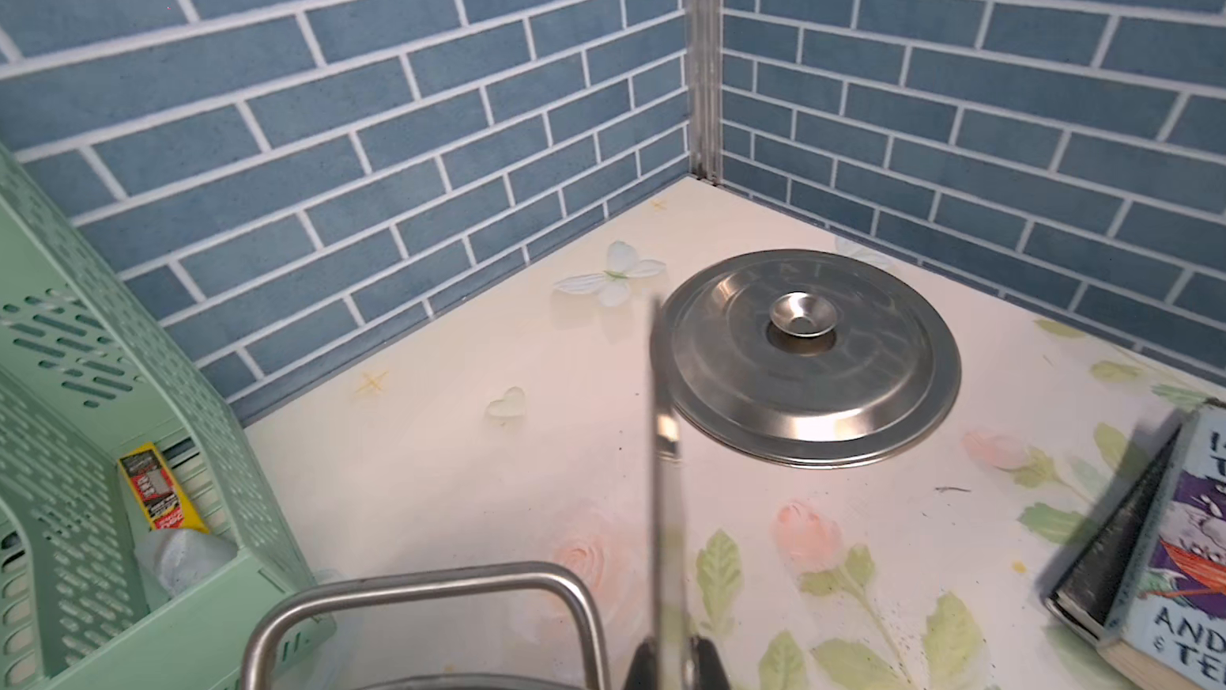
The estimated width of the lid near <811, 358> is 24.2 cm.
The lid near <811, 358> is at a depth of 43.2 cm.
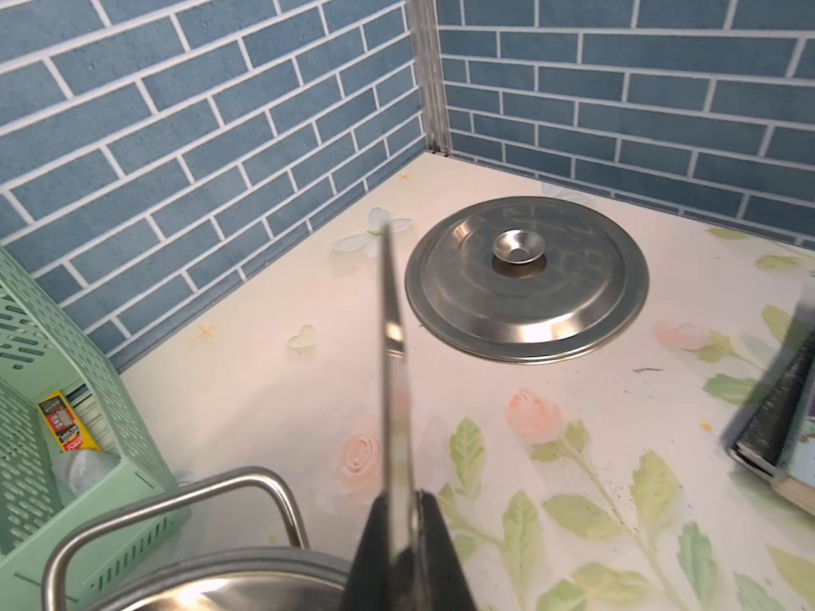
The lid near <528, 273> is at a depth of 44.8 cm.
